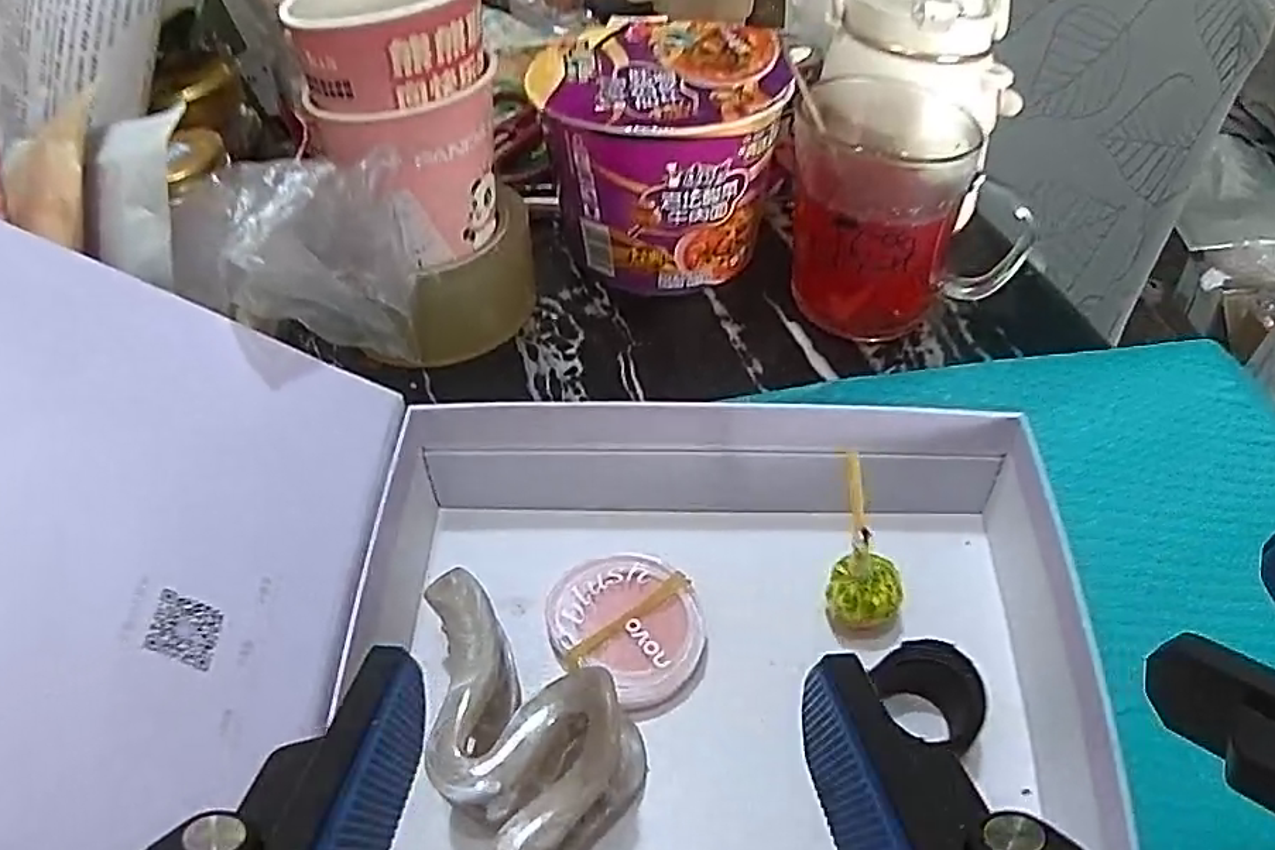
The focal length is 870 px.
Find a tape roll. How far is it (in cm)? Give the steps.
Location: (473, 298)
Edges: (413, 366), (531, 237)
Apparent size = sqrt((531 - 413)^2 + (366 - 237)^2) = 175 px
Physical size ≈ 8.7 cm
Distance = focal length * physical size / apparent size = 870 * 8.7 / 175 = 43.3 cm
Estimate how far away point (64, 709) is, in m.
0.177
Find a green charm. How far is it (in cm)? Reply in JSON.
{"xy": [862, 592], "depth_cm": 27.5}
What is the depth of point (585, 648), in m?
0.279
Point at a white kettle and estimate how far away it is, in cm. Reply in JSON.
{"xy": [919, 9], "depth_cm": 35.6}
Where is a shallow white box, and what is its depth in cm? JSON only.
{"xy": [1066, 619], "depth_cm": 23.9}
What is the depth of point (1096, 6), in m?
0.565
